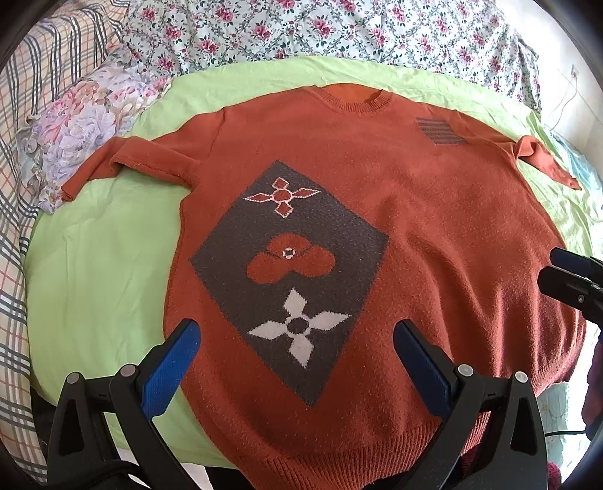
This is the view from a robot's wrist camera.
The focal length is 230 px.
How far is the green sheet at (98,271) located from the sweater at (433,234)? Report lengths in m. Use a full sentence.
=> A straight line from the green sheet at (98,271) to the sweater at (433,234) would be 0.372 meters long.
Quick check: how far is pixel (407,135) from pixel (200,248)? Report lengths in m. Use a full sentence.
=> The 3D distance between pixel (407,135) and pixel (200,248) comes to 0.326 meters.
The sweater at (433,234) is less than 0.08 meters from camera, true? Answer yes or no.
=> no
I'd like the distance from the camera to the green sheet at (98,271). Report lengths in m. Use a full sentence.
=> In this image, the depth of the green sheet at (98,271) is roughly 0.201 meters.
